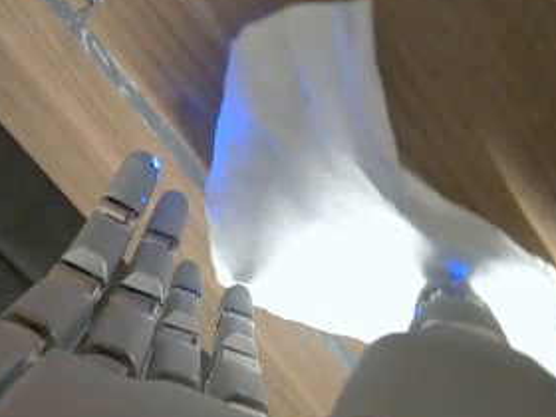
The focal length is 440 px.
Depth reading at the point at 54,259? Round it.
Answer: 0.40 metres.
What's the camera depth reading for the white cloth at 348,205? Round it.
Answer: 0.13 metres.
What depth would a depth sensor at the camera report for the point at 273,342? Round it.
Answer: 0.29 metres.
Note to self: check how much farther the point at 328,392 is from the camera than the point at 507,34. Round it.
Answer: 0.18 metres.
